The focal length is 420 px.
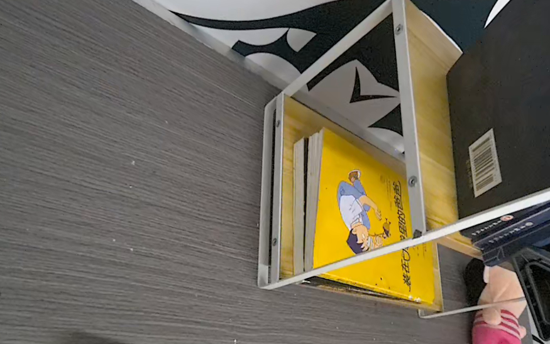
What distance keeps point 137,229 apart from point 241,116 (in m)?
0.177

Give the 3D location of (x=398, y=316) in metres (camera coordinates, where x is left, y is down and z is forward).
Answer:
(-0.171, 0.185, 0.544)

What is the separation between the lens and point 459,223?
0.253 meters

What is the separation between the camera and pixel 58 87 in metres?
0.381

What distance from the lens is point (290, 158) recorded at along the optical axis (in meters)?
0.462

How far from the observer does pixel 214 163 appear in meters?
0.449

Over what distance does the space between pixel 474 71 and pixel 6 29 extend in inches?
14.48

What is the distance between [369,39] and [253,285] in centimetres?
31.3

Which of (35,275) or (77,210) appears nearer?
(35,275)

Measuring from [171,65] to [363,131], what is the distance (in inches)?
13.17

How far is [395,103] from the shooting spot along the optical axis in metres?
0.625

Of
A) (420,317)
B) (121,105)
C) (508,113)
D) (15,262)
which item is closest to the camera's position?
(508,113)

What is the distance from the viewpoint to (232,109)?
49.1cm

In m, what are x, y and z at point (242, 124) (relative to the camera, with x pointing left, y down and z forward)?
(0.032, -0.047, 0.491)

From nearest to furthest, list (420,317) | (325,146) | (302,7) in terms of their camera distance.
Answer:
(325,146)
(302,7)
(420,317)

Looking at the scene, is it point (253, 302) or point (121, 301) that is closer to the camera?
point (121, 301)

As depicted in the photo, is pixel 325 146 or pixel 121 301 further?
pixel 325 146

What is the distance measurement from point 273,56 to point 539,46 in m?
0.345

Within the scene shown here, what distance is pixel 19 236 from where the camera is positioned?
0.324m

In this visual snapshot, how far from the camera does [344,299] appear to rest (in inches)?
19.54

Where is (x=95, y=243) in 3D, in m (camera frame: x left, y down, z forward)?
(0.138, 0.055, 0.350)

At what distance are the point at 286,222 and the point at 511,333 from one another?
43.7 cm

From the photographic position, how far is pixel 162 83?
44.4 centimetres
